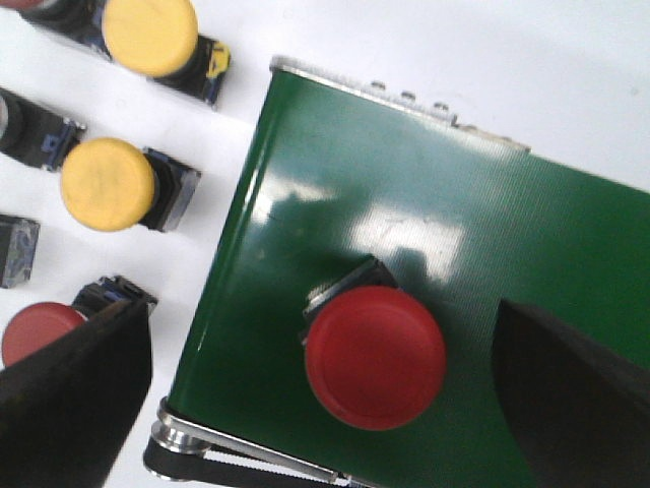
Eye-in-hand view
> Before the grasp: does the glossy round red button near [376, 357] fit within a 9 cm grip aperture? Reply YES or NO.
YES
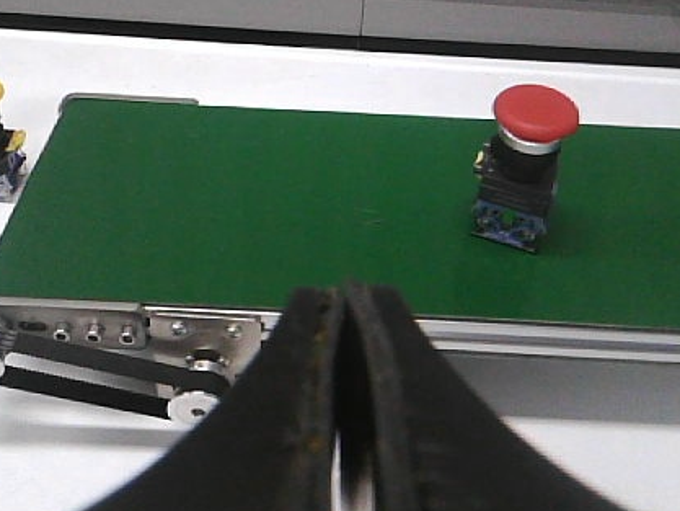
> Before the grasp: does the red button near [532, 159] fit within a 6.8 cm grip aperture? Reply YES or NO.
YES
